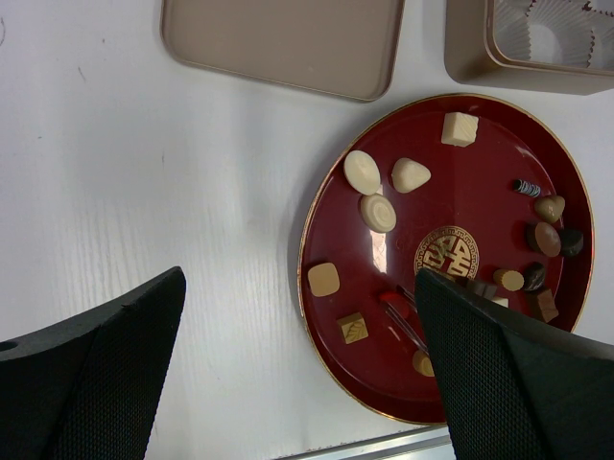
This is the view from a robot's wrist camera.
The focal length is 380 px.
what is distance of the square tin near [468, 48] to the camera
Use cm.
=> Approximately 30.5 cm.
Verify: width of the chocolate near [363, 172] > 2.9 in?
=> No.
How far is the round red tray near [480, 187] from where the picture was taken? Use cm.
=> Approximately 35.6 cm.
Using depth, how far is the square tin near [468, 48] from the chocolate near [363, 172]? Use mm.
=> Approximately 133 mm.
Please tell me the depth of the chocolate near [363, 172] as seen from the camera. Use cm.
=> Approximately 31.0 cm.
